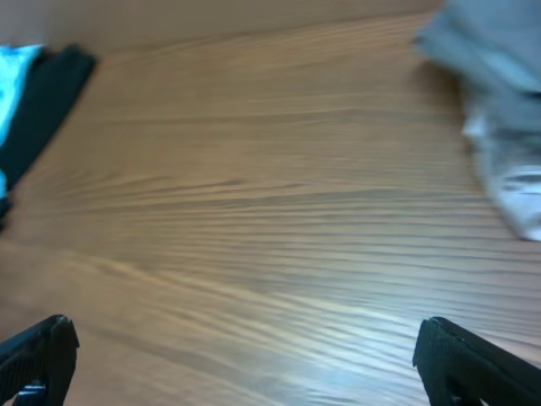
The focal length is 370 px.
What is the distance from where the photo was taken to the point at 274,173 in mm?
416

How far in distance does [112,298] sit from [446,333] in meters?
0.39

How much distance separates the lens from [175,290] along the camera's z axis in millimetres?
381

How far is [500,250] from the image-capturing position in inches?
12.45

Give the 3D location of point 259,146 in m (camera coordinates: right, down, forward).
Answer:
(-0.014, -0.068, 0.440)

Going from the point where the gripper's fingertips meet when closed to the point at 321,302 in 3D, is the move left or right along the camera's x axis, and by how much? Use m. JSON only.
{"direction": "right", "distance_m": 0.052}

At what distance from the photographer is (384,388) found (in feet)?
0.96

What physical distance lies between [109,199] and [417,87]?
39.8 centimetres

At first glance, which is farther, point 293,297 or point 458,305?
point 293,297

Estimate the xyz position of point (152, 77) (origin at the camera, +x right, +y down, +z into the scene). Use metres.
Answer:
(-0.187, -0.199, 0.566)

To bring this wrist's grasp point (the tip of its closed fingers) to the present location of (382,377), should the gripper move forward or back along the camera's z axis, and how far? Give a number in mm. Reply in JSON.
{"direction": "forward", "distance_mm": 201}

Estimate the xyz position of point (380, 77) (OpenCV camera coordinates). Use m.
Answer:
(0.128, -0.148, 0.437)

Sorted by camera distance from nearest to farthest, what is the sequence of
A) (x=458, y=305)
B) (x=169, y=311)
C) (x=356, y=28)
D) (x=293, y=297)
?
(x=458, y=305) → (x=293, y=297) → (x=169, y=311) → (x=356, y=28)

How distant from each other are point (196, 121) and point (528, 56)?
14.12 inches

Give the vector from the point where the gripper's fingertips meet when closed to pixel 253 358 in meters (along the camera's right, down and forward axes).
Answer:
(-0.010, 0.105, 0.234)

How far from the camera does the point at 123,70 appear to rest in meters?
0.60

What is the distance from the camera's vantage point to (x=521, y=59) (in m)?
0.30

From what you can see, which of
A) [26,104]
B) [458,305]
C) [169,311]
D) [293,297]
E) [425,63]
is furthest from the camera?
[26,104]

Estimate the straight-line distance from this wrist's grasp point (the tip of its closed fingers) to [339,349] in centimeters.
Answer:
24.5

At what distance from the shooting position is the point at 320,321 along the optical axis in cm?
32.8

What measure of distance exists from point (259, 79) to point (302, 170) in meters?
0.17

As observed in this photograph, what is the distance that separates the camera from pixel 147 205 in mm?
446

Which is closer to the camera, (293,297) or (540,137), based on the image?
(540,137)

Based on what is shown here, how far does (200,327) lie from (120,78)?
44.4 centimetres

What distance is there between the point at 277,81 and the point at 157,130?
18.0 centimetres

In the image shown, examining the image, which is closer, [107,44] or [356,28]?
[356,28]

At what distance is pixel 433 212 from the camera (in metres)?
0.35
